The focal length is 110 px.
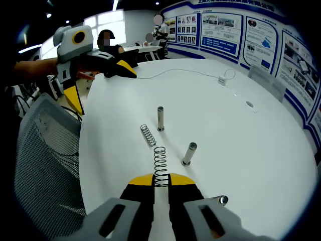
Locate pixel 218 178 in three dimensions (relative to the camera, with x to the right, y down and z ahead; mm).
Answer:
(102, 98, 155)

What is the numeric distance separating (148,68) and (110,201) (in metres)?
0.624

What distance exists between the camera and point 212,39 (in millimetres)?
1690

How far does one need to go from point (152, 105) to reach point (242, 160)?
272 millimetres

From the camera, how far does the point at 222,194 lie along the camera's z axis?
0.433 ft

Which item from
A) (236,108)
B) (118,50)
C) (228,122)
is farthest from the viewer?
(118,50)

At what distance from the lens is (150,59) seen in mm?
2046

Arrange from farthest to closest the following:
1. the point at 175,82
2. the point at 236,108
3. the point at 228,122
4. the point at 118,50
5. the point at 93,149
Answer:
1. the point at 118,50
2. the point at 175,82
3. the point at 236,108
4. the point at 228,122
5. the point at 93,149

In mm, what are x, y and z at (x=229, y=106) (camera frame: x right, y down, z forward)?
(229, -62, 305)

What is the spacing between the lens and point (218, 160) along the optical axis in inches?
7.12

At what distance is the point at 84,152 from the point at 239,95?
58.2 centimetres

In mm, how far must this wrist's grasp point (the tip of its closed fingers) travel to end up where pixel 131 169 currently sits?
77

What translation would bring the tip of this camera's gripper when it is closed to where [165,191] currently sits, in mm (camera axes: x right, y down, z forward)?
(1, 46, 20)

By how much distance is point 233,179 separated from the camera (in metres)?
0.149

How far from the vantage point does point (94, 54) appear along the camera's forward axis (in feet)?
0.471

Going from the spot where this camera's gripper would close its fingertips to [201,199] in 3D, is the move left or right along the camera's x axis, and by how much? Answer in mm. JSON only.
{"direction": "right", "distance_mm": 23}

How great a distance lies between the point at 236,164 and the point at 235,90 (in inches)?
15.48

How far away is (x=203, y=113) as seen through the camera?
274mm

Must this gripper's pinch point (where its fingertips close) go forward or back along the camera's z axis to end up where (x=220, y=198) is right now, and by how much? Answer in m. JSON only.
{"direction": "back", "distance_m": 0.037}

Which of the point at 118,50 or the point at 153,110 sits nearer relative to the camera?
the point at 153,110

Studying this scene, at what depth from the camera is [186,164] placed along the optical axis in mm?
176

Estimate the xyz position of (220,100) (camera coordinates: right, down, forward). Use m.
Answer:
(0.206, -0.085, 0.328)

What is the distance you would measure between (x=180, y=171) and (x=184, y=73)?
0.474m

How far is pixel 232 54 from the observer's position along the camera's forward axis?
57.83 inches

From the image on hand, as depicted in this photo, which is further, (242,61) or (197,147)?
(242,61)

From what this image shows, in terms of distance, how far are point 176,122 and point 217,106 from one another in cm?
15.8

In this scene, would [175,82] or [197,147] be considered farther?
[175,82]
